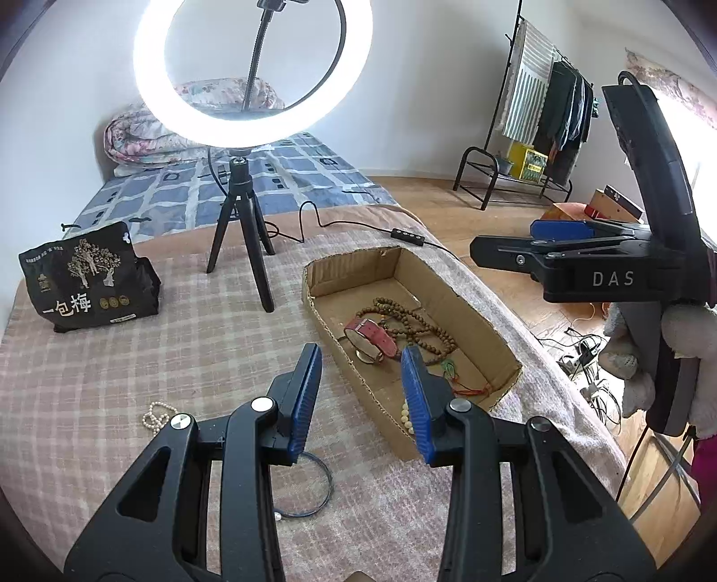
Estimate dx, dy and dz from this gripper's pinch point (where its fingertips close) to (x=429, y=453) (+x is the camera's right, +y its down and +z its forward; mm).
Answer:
(20, 14, -65)

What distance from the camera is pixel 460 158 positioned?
78.91 inches

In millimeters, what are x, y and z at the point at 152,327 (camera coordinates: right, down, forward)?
(-284, 62, 299)

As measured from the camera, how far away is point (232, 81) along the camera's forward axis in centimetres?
75.3

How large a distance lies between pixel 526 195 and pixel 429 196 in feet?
4.610

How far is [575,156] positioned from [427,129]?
1.363 meters

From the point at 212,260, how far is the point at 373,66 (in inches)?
62.53

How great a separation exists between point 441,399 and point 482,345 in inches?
10.82

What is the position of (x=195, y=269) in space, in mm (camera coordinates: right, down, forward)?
(-270, -21, 399)

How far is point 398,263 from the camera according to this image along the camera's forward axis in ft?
1.410

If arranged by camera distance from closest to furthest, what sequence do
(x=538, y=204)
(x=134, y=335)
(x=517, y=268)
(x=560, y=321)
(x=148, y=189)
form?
(x=517, y=268) < (x=134, y=335) < (x=148, y=189) < (x=560, y=321) < (x=538, y=204)

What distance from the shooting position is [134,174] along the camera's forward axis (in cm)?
73.4

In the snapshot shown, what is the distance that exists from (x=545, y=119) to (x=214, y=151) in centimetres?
222.1

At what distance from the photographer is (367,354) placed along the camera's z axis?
313mm

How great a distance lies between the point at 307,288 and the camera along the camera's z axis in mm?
314

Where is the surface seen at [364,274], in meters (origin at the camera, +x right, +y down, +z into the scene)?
(0.009, -0.012, 0.414)

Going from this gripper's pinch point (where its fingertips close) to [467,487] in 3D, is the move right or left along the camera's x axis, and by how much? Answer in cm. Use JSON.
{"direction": "right", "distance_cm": 2.5}

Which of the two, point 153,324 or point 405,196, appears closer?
point 153,324

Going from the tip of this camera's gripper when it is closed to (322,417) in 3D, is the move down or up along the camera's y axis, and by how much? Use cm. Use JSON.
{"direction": "down", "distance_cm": 10.6}

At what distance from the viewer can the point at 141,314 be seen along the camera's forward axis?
30.0cm

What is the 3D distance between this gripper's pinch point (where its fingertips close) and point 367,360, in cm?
19.7

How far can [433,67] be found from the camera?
139.7 cm

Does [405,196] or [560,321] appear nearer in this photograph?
[560,321]

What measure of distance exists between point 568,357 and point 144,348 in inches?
47.26

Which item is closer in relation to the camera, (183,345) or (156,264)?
(183,345)

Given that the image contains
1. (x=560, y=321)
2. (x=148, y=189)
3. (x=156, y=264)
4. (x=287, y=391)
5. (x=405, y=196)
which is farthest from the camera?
(x=405, y=196)

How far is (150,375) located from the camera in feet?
0.811
